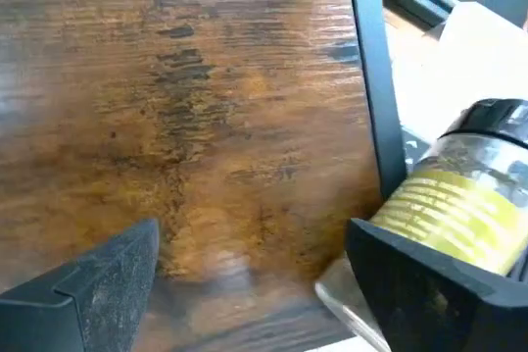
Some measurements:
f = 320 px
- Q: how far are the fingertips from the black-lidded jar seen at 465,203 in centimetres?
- 8.8 centimetres
